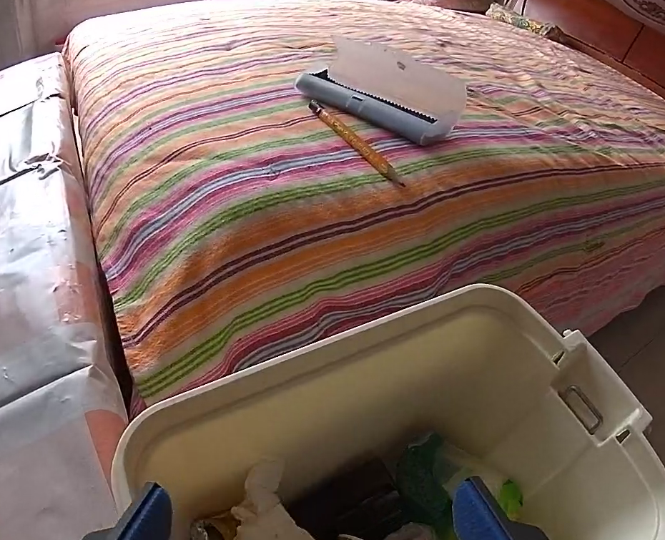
Input: What's the camera depth reading for the point at column 59, row 502?
A: 5.7 cm
B: 12.3 cm
Output: B
Input: Please report the distance between the lens and the point at column 614, row 410.
A: 8.8 cm
B: 18.5 cm
C: 4.2 cm
Output: B
Input: Quick one: depth of the point at column 186, row 237?
A: 25.5 cm
B: 54.8 cm
Output: A
Input: What's the distance to the point at column 89, row 141 from the camera position?
A: 58.8 cm
B: 41.7 cm
Output: B
Input: Estimate how far the point at column 571, row 418 lies from the point at column 59, row 502 in the physical scene.
A: 77.2 cm
B: 24.4 cm
C: 43.4 cm
Output: B
